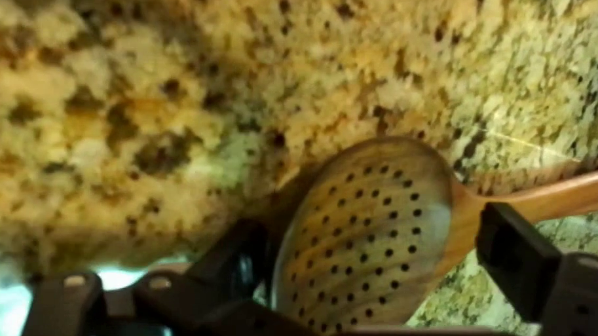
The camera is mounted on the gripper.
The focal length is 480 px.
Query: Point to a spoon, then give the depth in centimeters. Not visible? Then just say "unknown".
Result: <394, 225>, 16.8 cm
